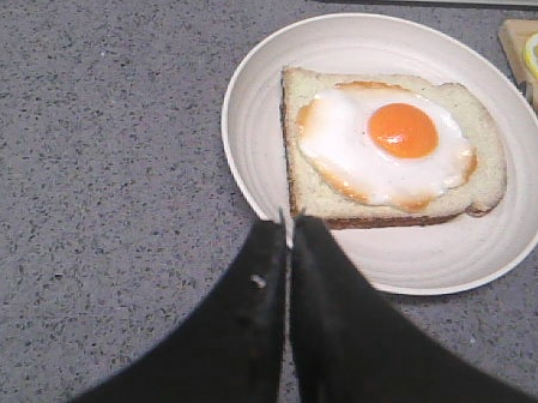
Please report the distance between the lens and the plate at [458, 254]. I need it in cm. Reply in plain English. In this image, the depth of the plate at [458, 254] is roughly 32.5 centimeters.
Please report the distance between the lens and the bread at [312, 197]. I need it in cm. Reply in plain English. In this image, the depth of the bread at [312, 197] is roughly 31.9 centimeters.
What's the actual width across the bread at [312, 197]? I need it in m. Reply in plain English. To fit around the bread at [312, 197], the fingers should spread 0.134 meters.
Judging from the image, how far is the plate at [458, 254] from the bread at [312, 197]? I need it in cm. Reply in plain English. The segment joining the plate at [458, 254] and the bread at [312, 197] has a length of 8.7 centimeters.
